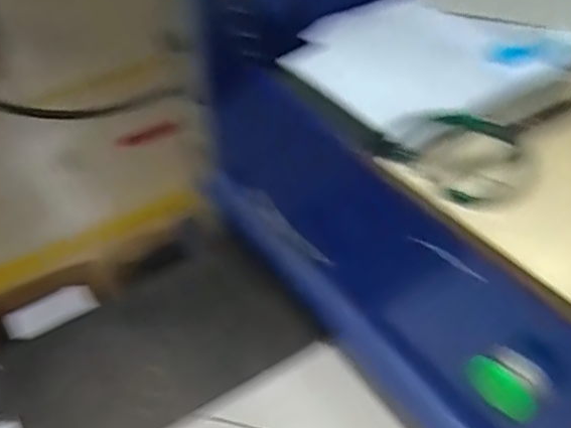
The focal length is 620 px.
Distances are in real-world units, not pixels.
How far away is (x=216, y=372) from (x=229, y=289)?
3.96 inches

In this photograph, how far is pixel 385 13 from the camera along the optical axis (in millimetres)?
725

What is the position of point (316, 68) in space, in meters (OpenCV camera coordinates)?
(0.033, -0.153, 0.652)

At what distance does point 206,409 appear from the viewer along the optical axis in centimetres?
67.2

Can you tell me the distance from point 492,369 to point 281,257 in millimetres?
329

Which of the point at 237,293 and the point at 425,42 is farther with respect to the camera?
the point at 237,293

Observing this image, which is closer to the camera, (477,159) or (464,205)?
(464,205)

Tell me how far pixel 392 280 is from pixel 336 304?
0.237ft

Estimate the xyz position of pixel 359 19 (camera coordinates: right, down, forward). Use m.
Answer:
(0.087, -0.230, 0.730)

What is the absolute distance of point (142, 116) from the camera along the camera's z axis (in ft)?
7.780

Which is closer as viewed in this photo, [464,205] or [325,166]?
[464,205]

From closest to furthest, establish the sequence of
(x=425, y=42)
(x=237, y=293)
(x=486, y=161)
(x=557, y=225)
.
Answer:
(x=557, y=225), (x=486, y=161), (x=425, y=42), (x=237, y=293)

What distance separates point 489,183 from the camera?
48.0cm

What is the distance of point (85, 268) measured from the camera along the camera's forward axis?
5.588ft

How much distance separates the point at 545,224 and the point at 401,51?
0.933 feet

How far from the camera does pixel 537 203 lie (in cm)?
47.0

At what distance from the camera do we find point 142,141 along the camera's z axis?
243.9 cm

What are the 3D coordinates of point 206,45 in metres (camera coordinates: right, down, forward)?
(-0.094, -0.202, 0.739)

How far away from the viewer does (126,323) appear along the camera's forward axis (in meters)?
0.761

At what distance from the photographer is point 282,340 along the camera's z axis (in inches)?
28.31

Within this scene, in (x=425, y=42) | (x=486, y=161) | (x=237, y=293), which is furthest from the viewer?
(x=237, y=293)

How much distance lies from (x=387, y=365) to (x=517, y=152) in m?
0.270

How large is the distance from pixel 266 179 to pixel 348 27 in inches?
7.98
